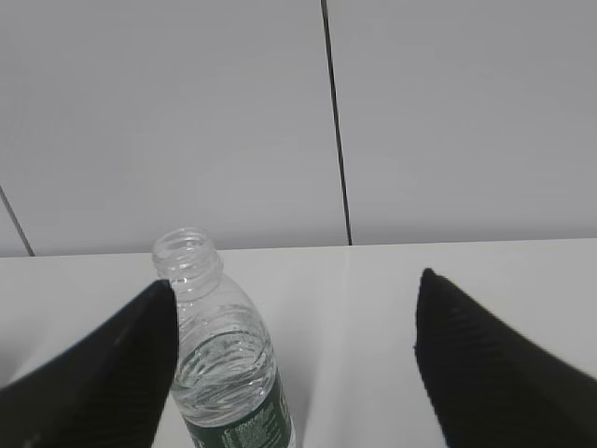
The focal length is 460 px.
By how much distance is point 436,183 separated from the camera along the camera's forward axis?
0.47 metres

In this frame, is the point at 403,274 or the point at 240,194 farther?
the point at 240,194

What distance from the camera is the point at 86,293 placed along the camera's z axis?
0.50 m

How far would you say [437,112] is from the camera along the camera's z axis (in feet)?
1.42

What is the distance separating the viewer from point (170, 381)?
113 mm

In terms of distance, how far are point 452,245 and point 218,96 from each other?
28.3cm

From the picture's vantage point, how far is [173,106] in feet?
1.54

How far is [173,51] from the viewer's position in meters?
0.44

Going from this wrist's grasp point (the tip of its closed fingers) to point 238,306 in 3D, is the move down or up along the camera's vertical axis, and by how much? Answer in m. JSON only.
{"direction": "down", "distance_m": 0.028}

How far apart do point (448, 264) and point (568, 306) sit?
107 mm

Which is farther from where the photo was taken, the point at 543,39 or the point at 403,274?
the point at 403,274

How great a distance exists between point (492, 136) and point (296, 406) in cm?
30.0

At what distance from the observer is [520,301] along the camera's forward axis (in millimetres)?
396

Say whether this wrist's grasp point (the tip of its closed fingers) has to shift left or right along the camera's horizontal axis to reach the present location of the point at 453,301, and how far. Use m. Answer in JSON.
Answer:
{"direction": "right", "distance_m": 0.035}

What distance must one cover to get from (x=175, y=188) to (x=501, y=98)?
13.70 inches

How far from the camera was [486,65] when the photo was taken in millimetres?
406

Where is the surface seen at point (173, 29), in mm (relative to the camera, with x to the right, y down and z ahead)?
(-118, -164, 426)

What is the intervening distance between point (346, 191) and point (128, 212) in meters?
0.26

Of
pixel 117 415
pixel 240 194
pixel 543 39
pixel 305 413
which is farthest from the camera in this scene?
pixel 240 194

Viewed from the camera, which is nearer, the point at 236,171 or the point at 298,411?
the point at 298,411

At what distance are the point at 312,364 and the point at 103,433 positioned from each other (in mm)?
309

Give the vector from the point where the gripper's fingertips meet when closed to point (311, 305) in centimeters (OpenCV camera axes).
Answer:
(1.1, 6.7, 31.0)

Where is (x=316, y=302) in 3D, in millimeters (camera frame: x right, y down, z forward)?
(15, 90, 432)

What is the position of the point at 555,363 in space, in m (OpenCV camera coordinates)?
(0.043, 0.027, 0.079)

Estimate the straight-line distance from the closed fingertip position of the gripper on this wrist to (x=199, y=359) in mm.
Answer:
139

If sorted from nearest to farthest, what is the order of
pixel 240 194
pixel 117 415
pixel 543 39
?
pixel 117 415 < pixel 543 39 < pixel 240 194

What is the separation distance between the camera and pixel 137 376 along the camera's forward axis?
9.3cm
